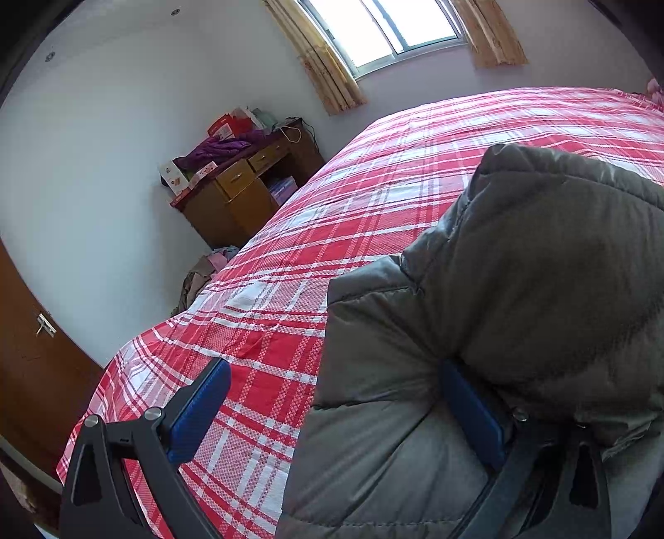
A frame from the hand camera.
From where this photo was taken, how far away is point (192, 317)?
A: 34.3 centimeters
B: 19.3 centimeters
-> A
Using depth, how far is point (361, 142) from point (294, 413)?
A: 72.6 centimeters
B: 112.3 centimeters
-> A
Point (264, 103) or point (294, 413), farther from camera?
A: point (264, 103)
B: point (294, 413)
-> A
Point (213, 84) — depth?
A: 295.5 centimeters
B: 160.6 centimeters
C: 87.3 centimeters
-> B
